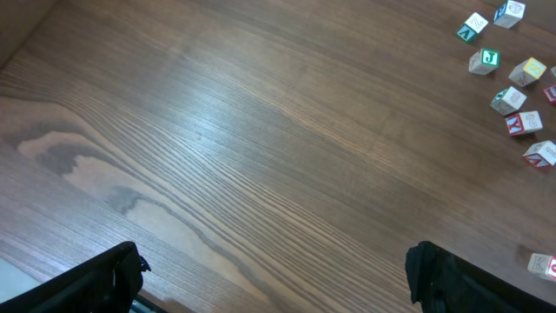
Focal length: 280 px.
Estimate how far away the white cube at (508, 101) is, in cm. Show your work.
True span ~ 3.8 cm
Edge pixels: (498, 94), (518, 108)
Span in the image = sqrt((518 - 498)**2 + (108 - 94)**2) = 24 px
Depth = focal length * true span / span in the image = 280 * 3.8 / 24 = 44.3 cm
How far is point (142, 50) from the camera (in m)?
0.506
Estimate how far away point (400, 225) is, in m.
0.445
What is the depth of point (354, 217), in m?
0.447
